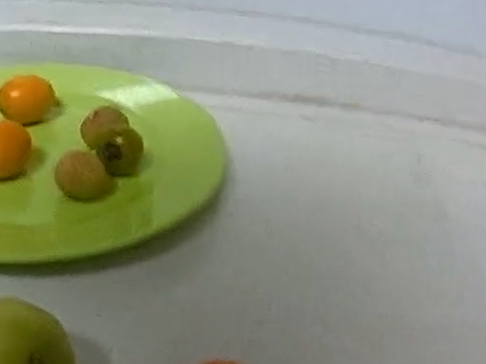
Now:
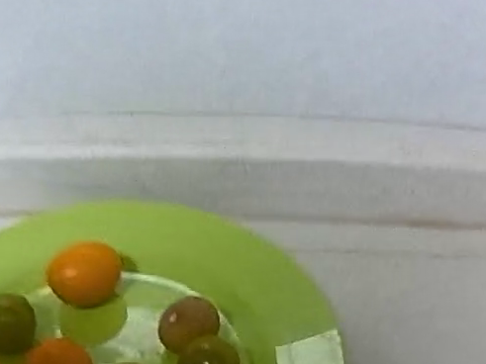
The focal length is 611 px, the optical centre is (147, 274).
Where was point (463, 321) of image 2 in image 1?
[327, 158]
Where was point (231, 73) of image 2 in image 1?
out of view
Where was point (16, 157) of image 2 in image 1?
out of view
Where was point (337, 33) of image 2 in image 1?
out of view
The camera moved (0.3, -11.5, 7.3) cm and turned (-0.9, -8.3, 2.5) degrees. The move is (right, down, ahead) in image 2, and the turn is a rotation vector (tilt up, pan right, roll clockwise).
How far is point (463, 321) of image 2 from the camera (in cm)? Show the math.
In image 1: (327, 158)
Lens distortion: too large to triangulate
Depth by eye: about 29.3 cm
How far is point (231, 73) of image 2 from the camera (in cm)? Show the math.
In image 1: out of view, so can't triangulate
Depth by eye: about 32.3 cm
